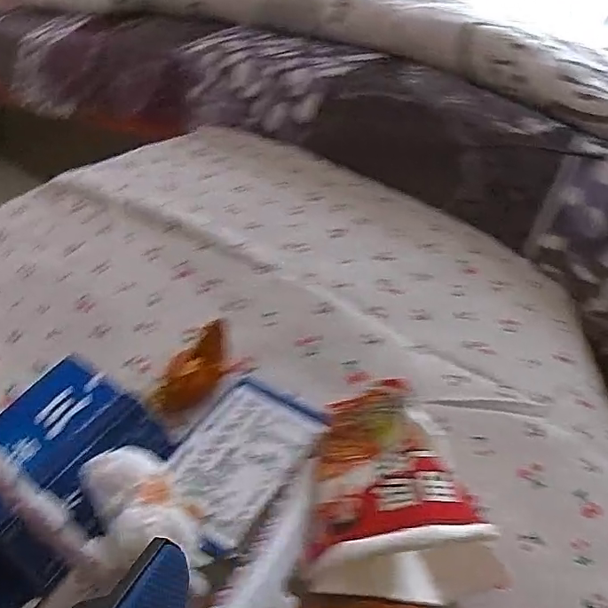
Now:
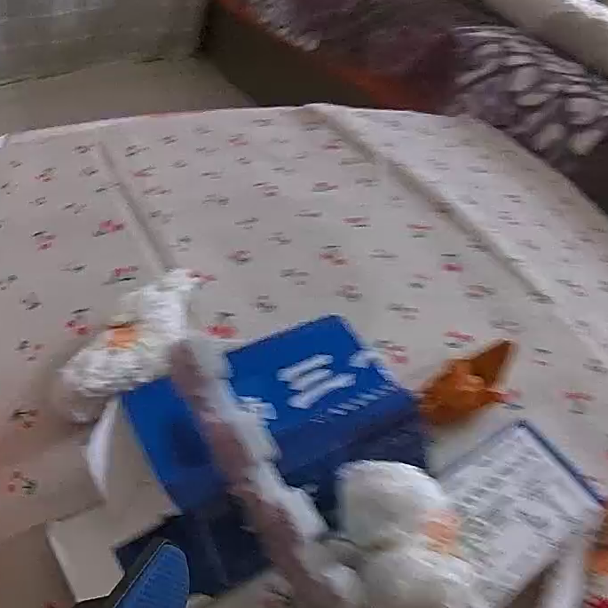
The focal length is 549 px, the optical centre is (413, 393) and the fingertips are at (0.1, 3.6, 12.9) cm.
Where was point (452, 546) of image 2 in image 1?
[168, 498]
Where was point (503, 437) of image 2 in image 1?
[226, 399]
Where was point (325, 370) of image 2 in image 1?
[69, 400]
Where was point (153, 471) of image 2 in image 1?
out of view
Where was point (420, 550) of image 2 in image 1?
[135, 508]
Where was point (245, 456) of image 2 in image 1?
[5, 484]
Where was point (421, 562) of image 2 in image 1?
[134, 516]
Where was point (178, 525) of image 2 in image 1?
out of view
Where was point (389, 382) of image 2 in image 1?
[117, 391]
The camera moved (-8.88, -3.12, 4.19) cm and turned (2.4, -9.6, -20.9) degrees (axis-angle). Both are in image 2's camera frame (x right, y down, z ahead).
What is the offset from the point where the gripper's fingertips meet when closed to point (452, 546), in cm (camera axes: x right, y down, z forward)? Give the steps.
Match in image 1: (168, 498)
Lens distortion: too large to triangulate
Depth by eye ≈ 17.3 cm
Right of the camera ≈ 1.3 cm
Down from the camera ≈ 5.0 cm
Offset = (right, down, depth) − fingertips = (1.3, 5.0, 17.3) − (0.1, 3.6, 12.9) = (1.2, 1.4, 4.4) cm
Between the fingers? no
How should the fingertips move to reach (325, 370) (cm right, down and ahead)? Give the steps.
Match in image 1: (69, 400)
Lens distortion: too large to triangulate
Depth by eye ≈ 22.1 cm
Right of the camera = (x − centre x) × depth ÷ focal length = (325 − 413) × 22.1 ÷ 549 = -3.5 cm
Down from the camera = (y − centre y) × depth ÷ focal length = (370 − 393) × 22.1 ÷ 549 = -0.9 cm
Offset = (right, down, depth) − fingertips = (-3.5, -0.9, 22.1) − (0.1, 3.6, 12.9) = (-3.6, -4.5, 9.2) cm
Between the fingers? no
